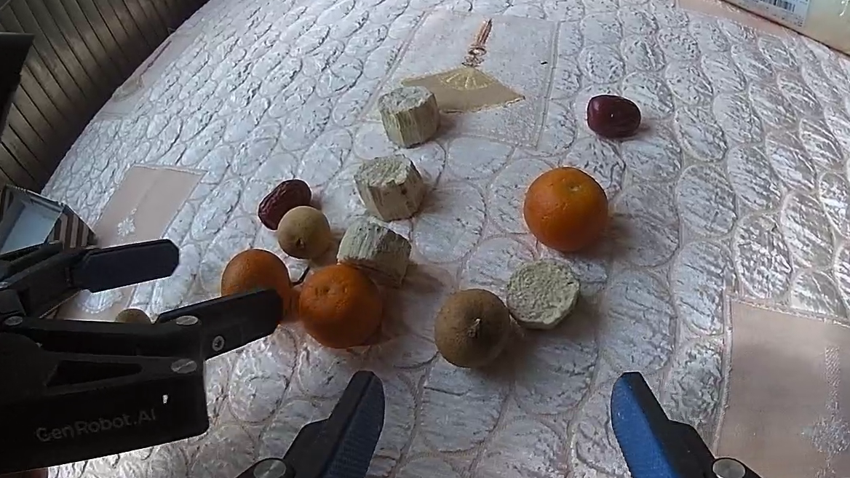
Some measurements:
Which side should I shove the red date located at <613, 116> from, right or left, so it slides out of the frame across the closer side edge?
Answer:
left
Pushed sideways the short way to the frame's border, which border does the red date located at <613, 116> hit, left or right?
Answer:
right
